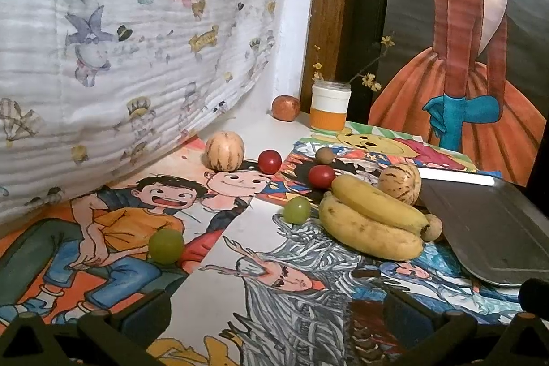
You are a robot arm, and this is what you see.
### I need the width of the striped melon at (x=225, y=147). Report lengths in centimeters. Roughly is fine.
Roughly 5cm

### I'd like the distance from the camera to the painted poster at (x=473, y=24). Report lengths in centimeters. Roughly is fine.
Roughly 75cm

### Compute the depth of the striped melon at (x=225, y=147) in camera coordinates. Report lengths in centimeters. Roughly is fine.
Roughly 40cm

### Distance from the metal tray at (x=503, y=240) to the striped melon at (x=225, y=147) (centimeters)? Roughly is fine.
Roughly 36cm

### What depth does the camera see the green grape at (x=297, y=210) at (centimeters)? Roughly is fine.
Roughly 30cm

